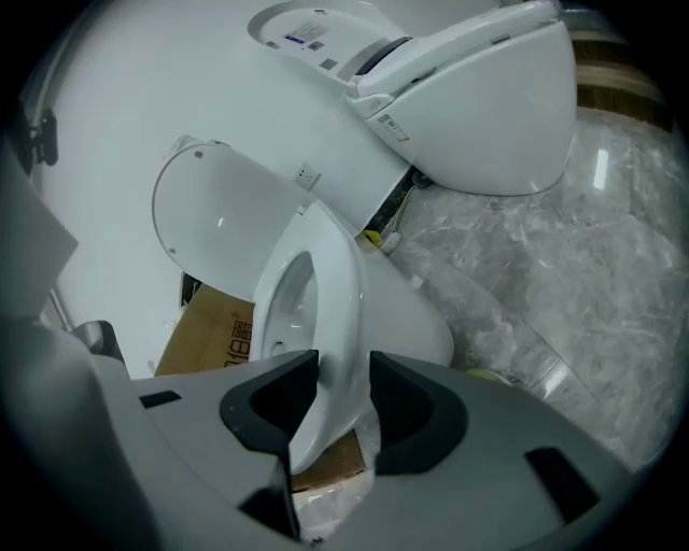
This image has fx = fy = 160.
(1) Can you tell if the surface at (296, 209) is more than 30 inches away from the camera? Return JSON.
Solution: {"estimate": false}
(2) From where this photo was taken, how far away is the surface at (463, 173)? Use inches. Round it. Return JSON.
Solution: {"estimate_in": 16}
(3) Is the separation between the surface at (270, 210) and the camera under 9 inches? Return JSON.
Solution: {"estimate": false}
(4) Need depth of the surface at (234, 256) from the camera. Use inches. Round it. Return JSON.
Solution: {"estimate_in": 15}
(5) does the surface at (207, 228) exceed 30 inches in distance from the camera
Return JSON.
Solution: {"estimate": false}
(6) Please report the distance between the lens and the surface at (236, 255). Use inches. Round it. Return JSON.
Solution: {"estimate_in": 15}
(7) Let me know the depth of the surface at (338, 206). Use inches. Round it. Return JSON.
Solution: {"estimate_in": 28}
